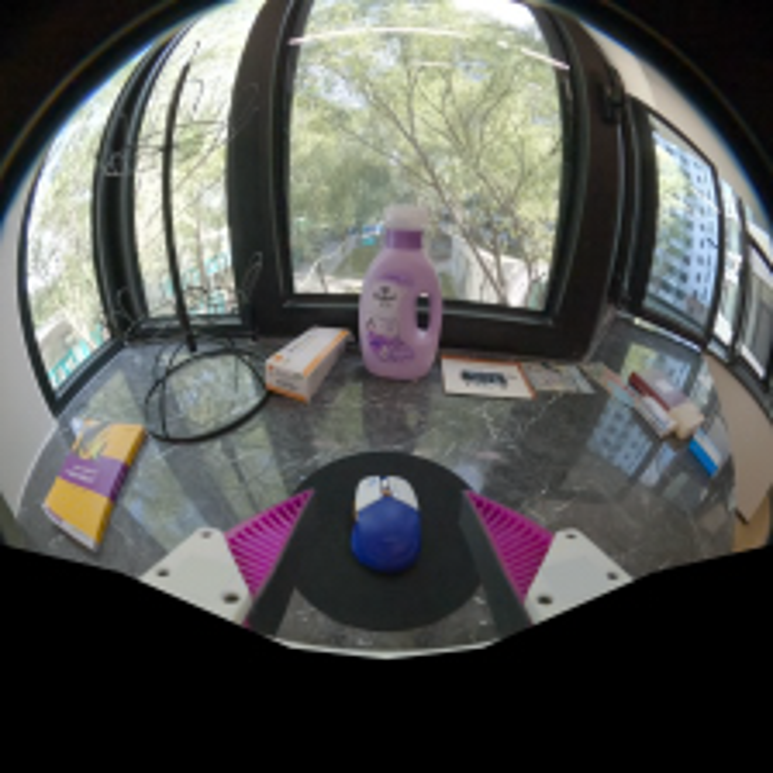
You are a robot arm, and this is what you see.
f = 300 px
From the image, the width of the pink bottle is estimated at 4.5 inches.
